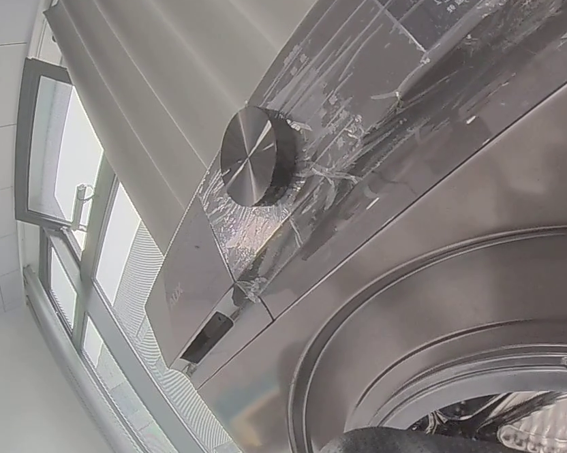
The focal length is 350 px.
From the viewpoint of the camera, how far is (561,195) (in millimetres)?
122

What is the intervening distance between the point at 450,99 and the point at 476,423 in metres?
0.549

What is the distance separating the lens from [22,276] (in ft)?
11.422

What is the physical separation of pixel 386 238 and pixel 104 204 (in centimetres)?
224.7

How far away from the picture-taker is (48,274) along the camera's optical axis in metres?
3.396

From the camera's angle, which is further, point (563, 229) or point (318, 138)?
point (318, 138)

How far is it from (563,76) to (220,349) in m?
0.317

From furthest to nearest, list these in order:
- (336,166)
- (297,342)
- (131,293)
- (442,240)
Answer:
(131,293) → (297,342) → (336,166) → (442,240)

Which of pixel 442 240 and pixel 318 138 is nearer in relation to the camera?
pixel 442 240

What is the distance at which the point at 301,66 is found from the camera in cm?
19.7

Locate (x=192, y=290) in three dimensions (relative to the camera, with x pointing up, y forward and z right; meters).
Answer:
(-0.054, 0.311, -0.081)

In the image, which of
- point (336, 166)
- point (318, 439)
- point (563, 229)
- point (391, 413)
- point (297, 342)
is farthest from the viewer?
point (318, 439)

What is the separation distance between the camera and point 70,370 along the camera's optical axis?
10.382 feet

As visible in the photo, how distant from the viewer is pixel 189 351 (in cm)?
34.8

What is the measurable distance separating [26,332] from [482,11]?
443.0cm

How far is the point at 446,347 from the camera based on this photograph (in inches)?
7.10

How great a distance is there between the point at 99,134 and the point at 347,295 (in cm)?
154.9

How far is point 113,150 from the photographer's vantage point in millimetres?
1405

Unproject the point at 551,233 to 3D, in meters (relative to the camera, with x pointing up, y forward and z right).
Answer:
(0.003, 0.129, 0.115)

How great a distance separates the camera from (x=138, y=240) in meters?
2.042

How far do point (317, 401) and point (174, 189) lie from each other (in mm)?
1035

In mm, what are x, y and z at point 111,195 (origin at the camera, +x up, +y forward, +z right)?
(208, 2049, -1001)
